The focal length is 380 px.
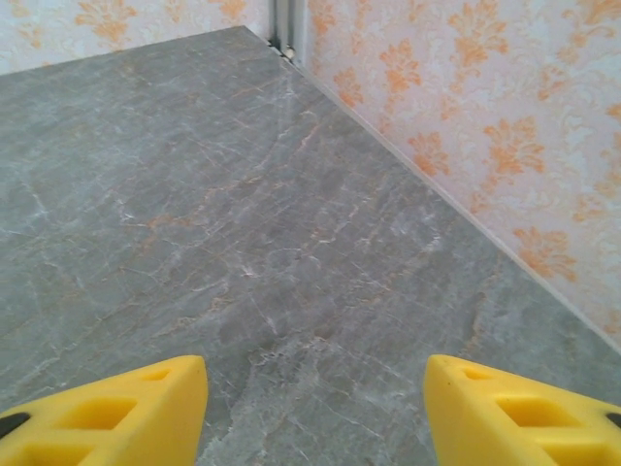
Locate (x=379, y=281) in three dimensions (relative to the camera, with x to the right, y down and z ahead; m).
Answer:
(0.044, 0.035, 0.257)

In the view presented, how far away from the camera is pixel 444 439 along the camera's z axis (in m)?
0.08

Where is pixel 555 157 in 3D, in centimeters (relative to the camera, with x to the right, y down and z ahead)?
(17.8, -5.3, 27.7)

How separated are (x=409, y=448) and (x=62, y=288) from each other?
22.5 centimetres

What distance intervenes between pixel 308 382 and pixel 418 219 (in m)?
0.15

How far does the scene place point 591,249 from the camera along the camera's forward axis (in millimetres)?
280

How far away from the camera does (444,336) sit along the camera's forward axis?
0.771 feet

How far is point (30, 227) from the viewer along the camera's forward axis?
0.864 ft

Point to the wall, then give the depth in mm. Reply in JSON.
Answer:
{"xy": [466, 116], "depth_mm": 330}

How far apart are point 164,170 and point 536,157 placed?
0.29m

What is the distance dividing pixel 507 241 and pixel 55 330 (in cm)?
35.2

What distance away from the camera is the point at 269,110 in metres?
0.37

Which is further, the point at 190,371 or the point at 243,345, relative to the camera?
the point at 243,345

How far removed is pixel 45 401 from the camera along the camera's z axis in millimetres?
68

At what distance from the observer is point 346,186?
1.021 feet

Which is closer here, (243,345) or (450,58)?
(243,345)

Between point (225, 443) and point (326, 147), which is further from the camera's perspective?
point (326, 147)

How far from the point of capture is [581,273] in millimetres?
293
